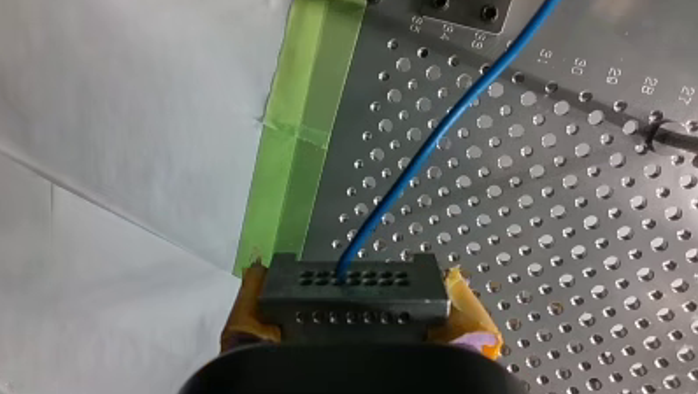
From the viewpoint of this photo, pixel (612, 205) is 32.1 centimeters away.
The tabletop at (586, 251) appears at a camera distance of 32.9 centimeters.
From the lens, pixel (174, 226) is about 41.3 centimeters away.
In camera coordinates, pixel (286, 240) has a depth of 38.6 centimeters.
The camera's distance to pixel (223, 193) comes out to 39.5 centimeters.
In this photo, of pixel (339, 81) and pixel (41, 174), the more distant one is pixel (41, 174).
Taking depth into account, pixel (286, 240) and the tabletop at (586, 251) are 20.1 centimeters apart.
